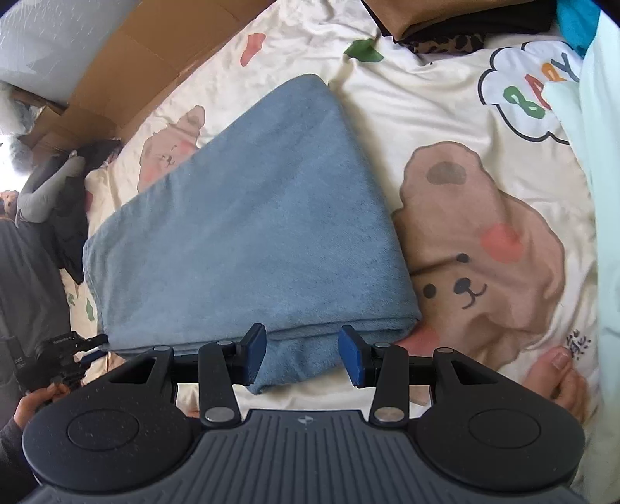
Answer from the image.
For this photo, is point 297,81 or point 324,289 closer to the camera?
Point 324,289.

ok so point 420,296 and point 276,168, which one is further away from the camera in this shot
Point 276,168.

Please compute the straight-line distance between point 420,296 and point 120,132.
0.896 m.

